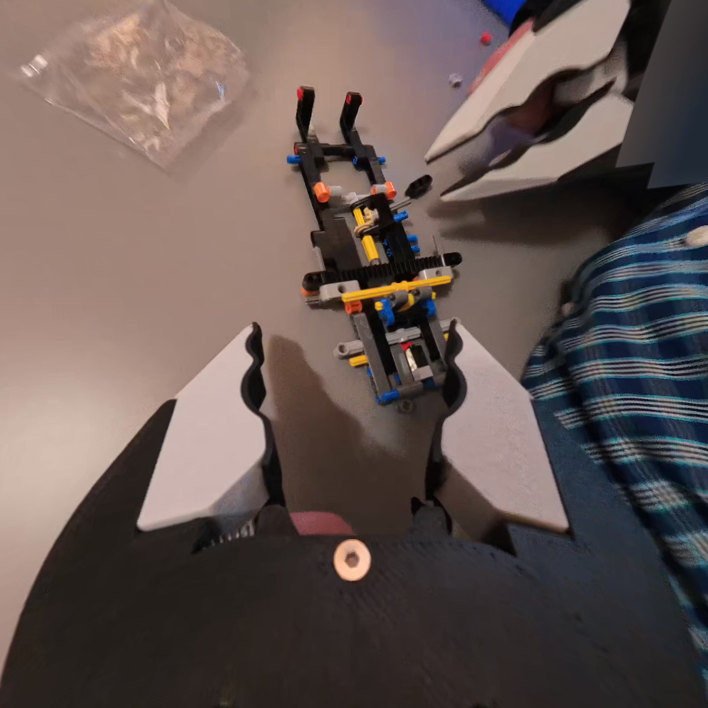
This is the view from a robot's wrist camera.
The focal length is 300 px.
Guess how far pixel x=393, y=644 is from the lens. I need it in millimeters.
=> Approximately 41 mm
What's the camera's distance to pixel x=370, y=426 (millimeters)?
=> Approximately 171 mm
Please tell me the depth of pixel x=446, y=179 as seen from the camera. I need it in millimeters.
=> Approximately 236 mm
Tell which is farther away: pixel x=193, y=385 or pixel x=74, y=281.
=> Pixel x=74, y=281
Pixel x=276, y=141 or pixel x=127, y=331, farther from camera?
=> Pixel x=276, y=141
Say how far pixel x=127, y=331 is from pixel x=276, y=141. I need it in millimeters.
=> Approximately 153 mm
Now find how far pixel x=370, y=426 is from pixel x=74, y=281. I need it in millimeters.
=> Approximately 168 mm
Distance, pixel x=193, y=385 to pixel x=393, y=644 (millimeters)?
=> Approximately 81 mm
